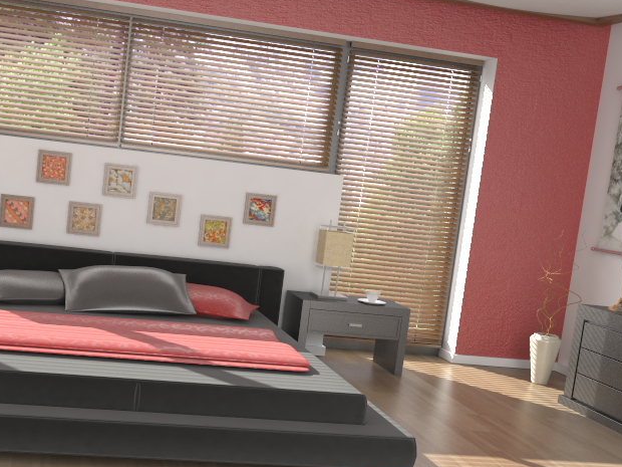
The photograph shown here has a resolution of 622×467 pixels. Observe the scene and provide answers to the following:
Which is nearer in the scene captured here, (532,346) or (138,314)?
(138,314)

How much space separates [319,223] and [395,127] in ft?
3.04

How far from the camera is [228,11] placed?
5.68 meters

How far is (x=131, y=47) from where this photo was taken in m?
5.71

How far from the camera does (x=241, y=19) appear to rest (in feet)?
18.7

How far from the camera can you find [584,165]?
21.2 ft

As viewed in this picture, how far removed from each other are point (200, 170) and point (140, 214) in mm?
467

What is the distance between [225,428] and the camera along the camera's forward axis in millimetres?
3274

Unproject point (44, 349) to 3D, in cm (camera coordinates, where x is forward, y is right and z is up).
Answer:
(352, -108, -47)

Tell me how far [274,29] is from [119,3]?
3.35 feet

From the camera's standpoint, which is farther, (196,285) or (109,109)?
(109,109)

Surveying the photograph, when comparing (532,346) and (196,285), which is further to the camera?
(532,346)

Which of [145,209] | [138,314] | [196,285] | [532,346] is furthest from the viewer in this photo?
[532,346]

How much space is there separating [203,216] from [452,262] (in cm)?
192

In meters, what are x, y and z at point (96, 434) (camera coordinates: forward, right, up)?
(3.13, -0.77, -0.73)

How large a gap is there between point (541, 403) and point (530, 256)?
4.45ft

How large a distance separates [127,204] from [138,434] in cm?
256

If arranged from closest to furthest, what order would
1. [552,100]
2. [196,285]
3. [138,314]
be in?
[138,314]
[196,285]
[552,100]

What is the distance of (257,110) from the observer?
6.03 meters

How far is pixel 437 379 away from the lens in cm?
566

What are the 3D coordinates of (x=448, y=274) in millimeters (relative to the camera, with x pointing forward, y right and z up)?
(6447, 977, -297)

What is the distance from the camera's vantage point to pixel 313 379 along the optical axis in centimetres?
374

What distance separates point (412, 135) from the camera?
247 inches
